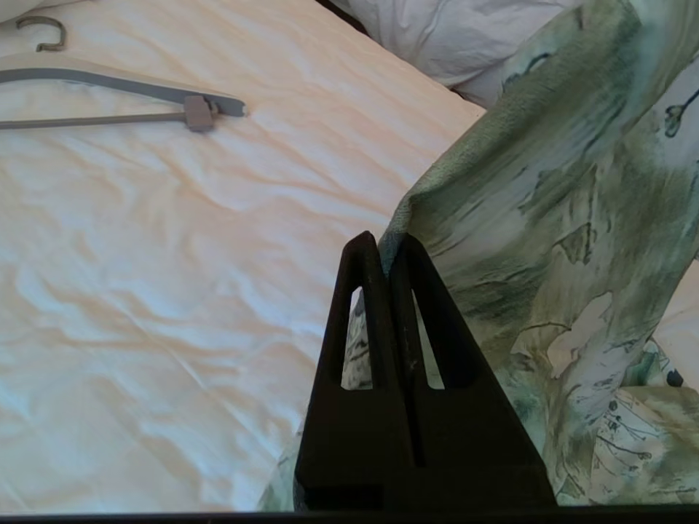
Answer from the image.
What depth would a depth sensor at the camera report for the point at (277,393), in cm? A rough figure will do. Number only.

39

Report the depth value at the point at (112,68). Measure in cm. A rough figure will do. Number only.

56

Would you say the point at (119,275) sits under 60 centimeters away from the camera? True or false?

true

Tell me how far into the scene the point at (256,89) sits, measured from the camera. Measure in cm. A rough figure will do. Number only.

61

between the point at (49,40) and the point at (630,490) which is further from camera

point at (49,40)

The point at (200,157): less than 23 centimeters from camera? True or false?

false

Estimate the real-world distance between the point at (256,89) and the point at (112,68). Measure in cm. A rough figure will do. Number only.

17

